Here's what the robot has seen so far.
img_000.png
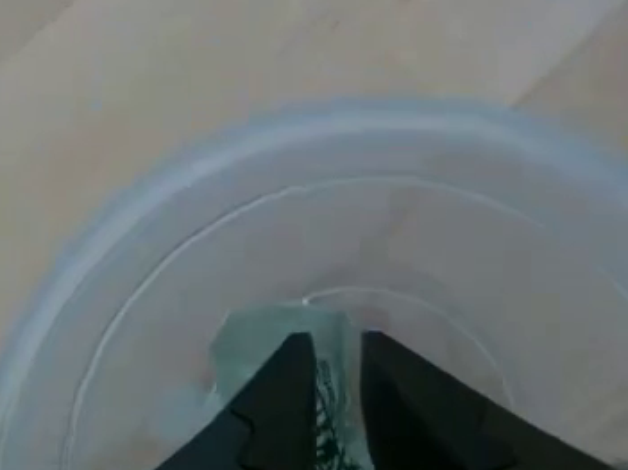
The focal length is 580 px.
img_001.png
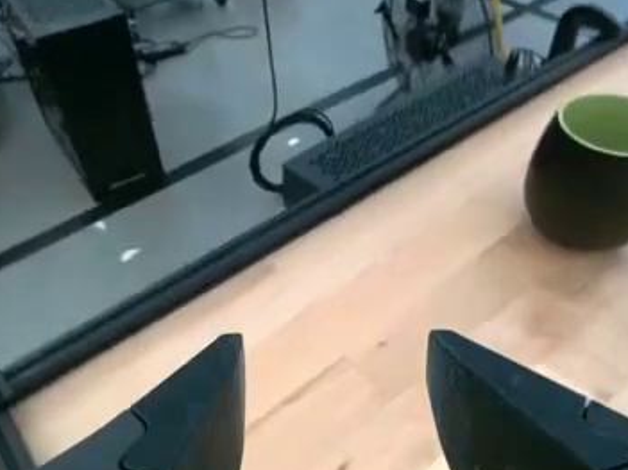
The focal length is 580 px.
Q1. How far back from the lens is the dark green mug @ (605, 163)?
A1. Maybe 16.5 inches.

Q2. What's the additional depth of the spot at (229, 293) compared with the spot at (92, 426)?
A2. The gap is 3.3 inches.

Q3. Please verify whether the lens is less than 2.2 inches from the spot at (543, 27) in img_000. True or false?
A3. false

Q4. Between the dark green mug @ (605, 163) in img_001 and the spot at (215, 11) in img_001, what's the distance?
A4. My estimate is 111.2 inches.

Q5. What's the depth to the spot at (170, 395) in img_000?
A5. Depth: 4.9 inches.

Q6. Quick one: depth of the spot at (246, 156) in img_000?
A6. It's about 5.1 inches away.

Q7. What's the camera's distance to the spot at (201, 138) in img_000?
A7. About 5.2 inches.

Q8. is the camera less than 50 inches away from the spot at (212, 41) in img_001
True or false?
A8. false

